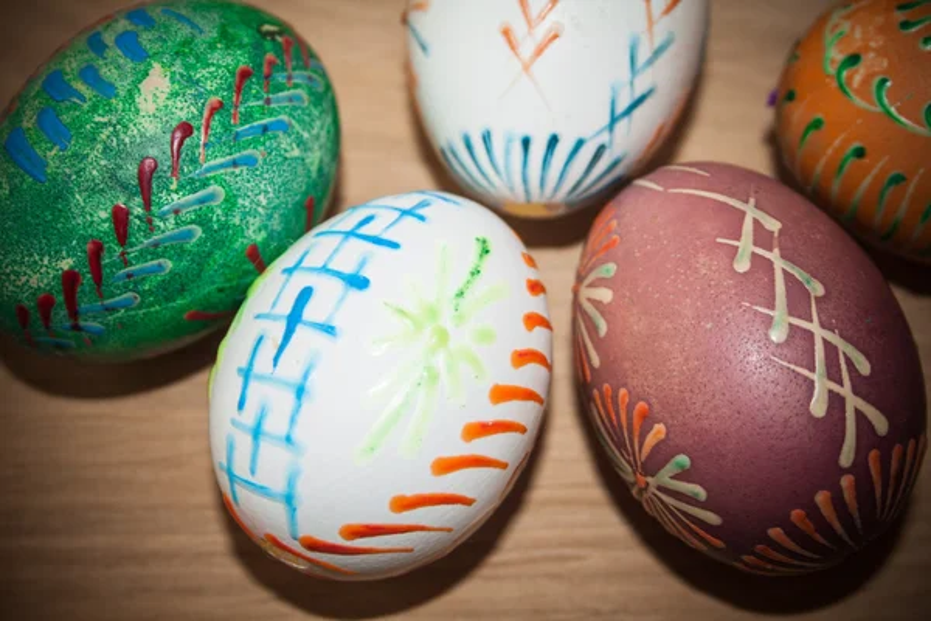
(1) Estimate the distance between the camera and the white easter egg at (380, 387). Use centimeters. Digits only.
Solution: 11.5
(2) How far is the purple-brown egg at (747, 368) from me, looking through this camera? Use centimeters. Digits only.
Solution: 12.0
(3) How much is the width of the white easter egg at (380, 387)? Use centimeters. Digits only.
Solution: 4.2
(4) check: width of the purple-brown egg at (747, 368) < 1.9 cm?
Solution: No
